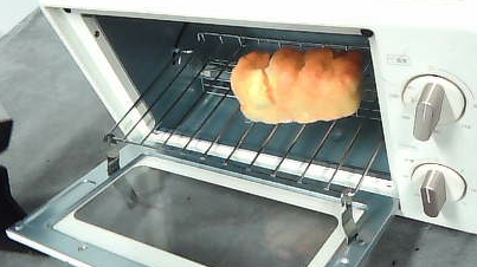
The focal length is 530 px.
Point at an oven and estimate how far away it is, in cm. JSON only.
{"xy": [238, 221], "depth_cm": 50.0}
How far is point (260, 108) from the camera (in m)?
0.419
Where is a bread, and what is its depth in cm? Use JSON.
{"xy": [290, 85], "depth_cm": 40.9}
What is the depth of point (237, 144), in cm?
49.1
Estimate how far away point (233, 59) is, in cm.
58.5
